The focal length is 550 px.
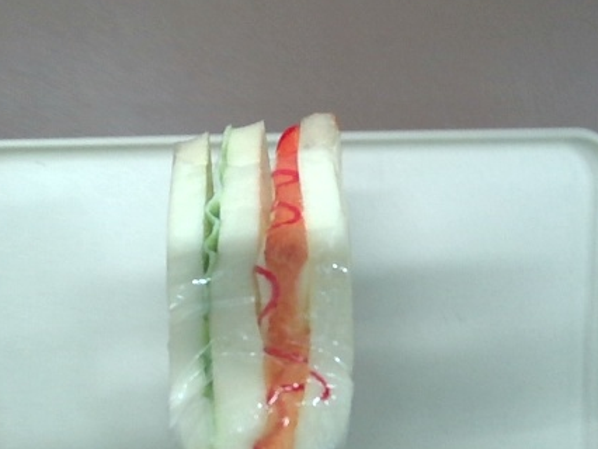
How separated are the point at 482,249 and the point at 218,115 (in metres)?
0.17

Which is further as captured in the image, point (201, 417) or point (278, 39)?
point (278, 39)

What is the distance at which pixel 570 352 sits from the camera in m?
0.33

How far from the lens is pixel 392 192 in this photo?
0.30m

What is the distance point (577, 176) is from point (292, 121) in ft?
0.56

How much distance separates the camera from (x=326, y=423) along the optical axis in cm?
10.8

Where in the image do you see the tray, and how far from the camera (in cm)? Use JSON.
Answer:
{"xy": [482, 309], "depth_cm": 31.6}

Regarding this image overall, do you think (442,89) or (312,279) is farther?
(442,89)

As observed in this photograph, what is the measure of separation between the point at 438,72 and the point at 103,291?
0.22 m

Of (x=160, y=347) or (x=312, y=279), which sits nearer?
(x=312, y=279)

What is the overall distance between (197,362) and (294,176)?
0.05 meters

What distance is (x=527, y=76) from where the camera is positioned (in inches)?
12.40

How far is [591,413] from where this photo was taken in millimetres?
330

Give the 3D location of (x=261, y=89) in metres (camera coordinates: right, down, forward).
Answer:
(-0.020, -0.071, 0.293)

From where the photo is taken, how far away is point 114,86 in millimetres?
282

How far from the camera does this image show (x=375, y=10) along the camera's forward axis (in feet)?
0.98

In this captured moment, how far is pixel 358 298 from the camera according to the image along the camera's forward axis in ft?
1.00

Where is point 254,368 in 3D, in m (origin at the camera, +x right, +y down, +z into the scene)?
(-0.009, 0.030, 0.112)

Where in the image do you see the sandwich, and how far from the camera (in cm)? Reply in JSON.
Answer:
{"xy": [260, 337], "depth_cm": 11.4}
